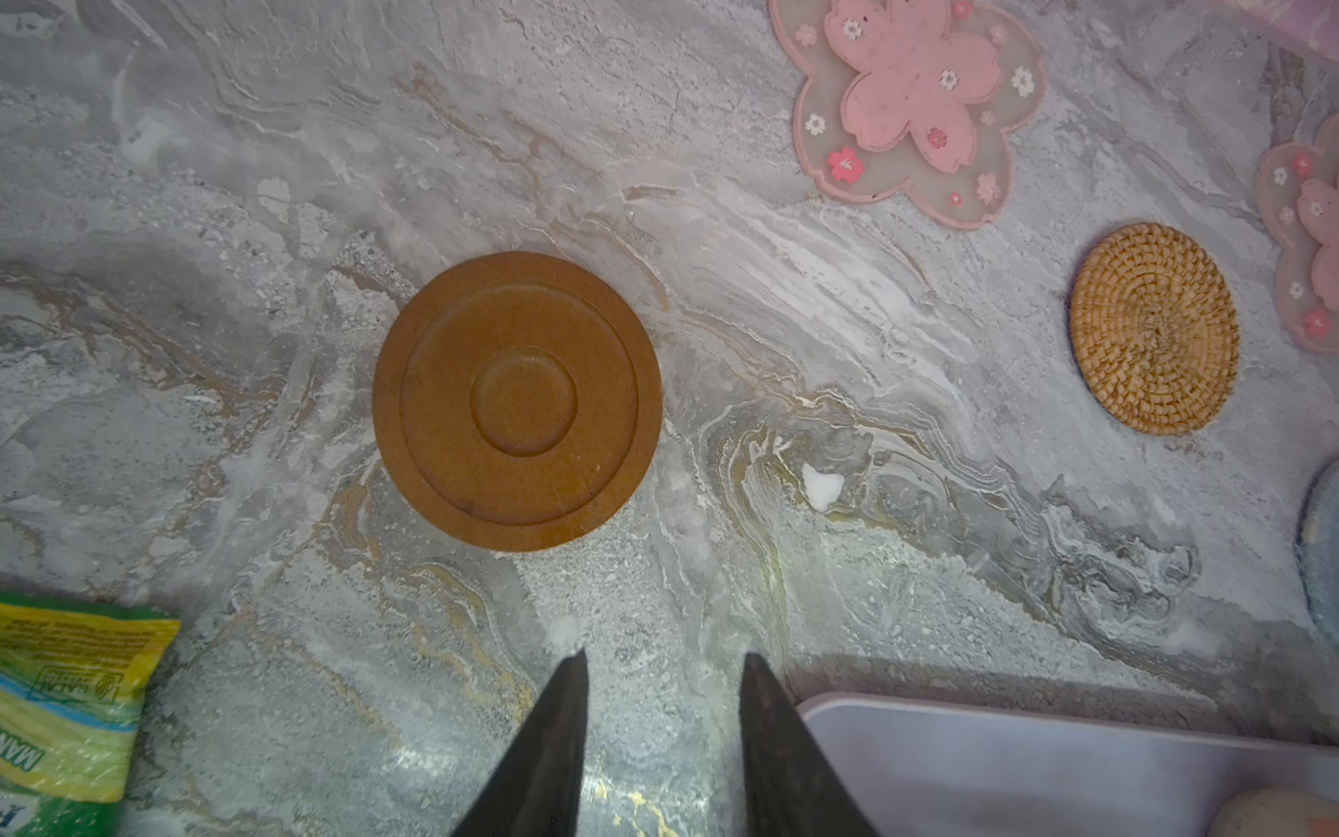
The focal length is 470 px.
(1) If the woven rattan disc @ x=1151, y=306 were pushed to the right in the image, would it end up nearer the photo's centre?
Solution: no
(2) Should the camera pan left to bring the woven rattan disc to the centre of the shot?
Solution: no
